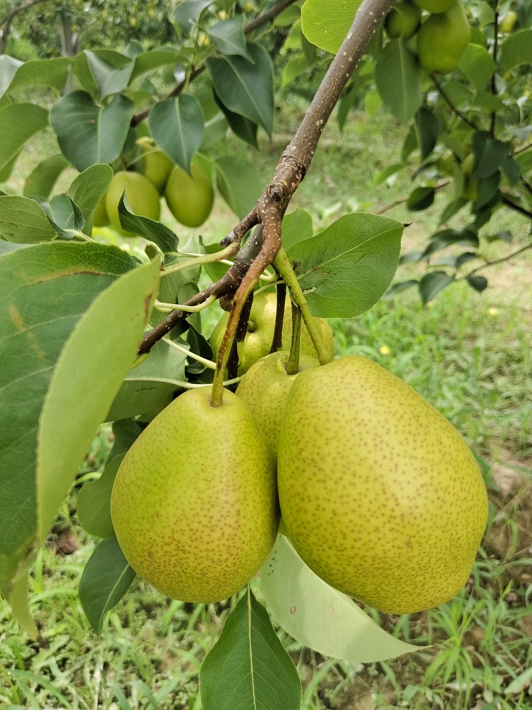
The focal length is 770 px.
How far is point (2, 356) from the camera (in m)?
0.254
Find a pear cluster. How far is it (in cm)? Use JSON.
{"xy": [304, 474], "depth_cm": 26.7}
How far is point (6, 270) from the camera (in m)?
0.261
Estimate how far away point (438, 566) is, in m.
0.270
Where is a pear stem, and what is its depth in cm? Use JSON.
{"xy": [301, 303], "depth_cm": 28.6}
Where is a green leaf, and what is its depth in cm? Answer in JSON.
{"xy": [92, 383], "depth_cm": 20.6}
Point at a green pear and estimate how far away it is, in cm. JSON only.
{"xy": [378, 488], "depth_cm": 25.8}
